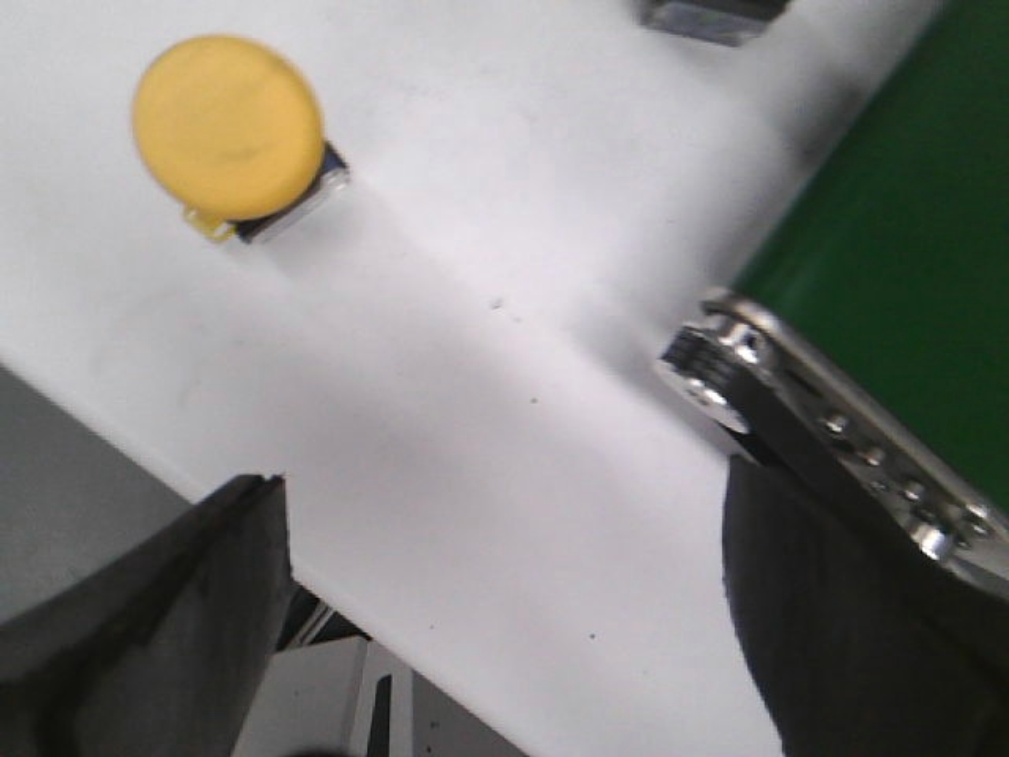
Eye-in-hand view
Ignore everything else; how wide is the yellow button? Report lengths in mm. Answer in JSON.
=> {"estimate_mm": 36}
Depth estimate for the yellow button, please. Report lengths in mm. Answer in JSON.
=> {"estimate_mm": 160}
